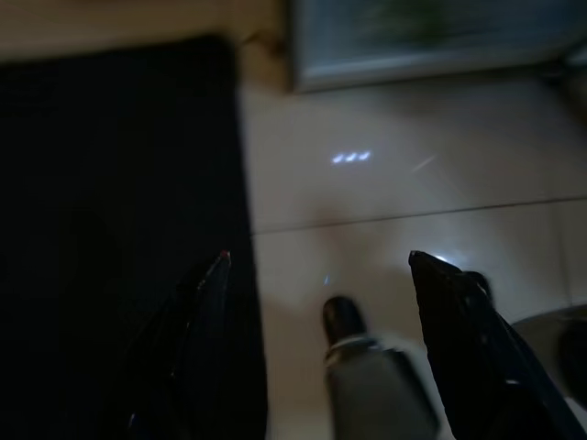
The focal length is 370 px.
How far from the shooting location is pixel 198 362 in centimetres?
7.8

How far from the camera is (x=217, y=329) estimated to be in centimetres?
9.5

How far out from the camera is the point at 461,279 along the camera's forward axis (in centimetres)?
8.4

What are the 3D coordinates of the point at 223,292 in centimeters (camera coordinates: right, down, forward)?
(-2.0, 1.9, 10.1)

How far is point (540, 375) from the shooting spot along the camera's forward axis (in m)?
0.07

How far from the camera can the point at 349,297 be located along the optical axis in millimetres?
613

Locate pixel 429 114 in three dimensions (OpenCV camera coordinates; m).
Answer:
(0.287, -0.234, 0.794)

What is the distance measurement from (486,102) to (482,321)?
2.862 ft

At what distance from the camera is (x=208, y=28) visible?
0.78 metres

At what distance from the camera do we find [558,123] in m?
0.80

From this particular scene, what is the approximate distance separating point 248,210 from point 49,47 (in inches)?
24.51

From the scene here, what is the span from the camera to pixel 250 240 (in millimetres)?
642

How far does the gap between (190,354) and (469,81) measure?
90.2cm

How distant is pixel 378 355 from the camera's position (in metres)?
0.28

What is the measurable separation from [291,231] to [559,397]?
1.915 ft

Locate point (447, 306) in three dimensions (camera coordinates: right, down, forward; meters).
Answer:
(0.035, 0.020, 0.086)
